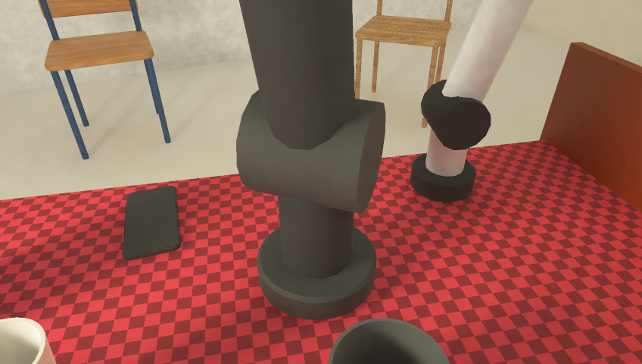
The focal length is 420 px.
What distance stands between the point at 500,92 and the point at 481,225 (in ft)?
7.762

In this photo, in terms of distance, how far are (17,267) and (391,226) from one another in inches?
18.56

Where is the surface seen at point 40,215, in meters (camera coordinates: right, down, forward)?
(-0.395, 0.047, 0.598)

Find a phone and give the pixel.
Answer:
(151, 223)

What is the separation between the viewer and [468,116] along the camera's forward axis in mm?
546

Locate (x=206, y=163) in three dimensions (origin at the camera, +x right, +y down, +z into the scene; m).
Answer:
(-0.537, -0.087, 1.983)

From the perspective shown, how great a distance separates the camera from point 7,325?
1.075 ft

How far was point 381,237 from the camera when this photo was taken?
0.556 m

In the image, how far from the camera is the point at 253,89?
8.952 ft

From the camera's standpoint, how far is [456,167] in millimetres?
606

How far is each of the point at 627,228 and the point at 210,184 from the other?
1.950 feet

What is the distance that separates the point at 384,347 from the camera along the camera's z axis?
1.185ft

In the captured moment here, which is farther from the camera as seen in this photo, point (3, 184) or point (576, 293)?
point (3, 184)

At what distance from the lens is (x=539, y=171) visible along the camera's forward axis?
685mm

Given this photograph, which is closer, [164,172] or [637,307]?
[637,307]

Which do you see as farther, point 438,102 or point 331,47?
point 438,102

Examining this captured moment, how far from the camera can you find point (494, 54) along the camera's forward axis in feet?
1.690

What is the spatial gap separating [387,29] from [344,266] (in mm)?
1943
